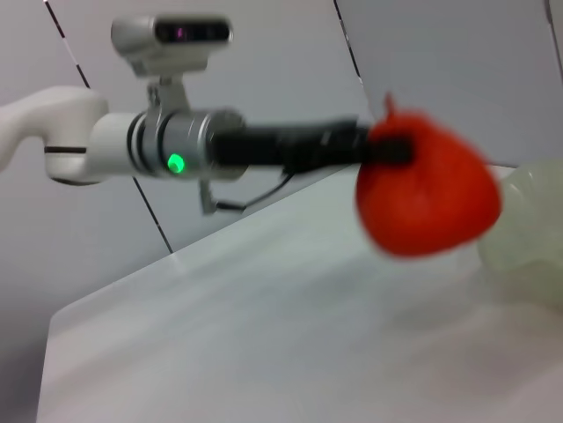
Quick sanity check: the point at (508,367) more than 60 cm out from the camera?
No
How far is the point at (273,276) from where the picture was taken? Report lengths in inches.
24.6 in
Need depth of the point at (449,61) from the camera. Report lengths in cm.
67.4 cm
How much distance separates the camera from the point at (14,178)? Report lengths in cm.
75.5 cm
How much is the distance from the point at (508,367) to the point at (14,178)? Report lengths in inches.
26.7 in
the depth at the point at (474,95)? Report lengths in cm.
66.1 cm
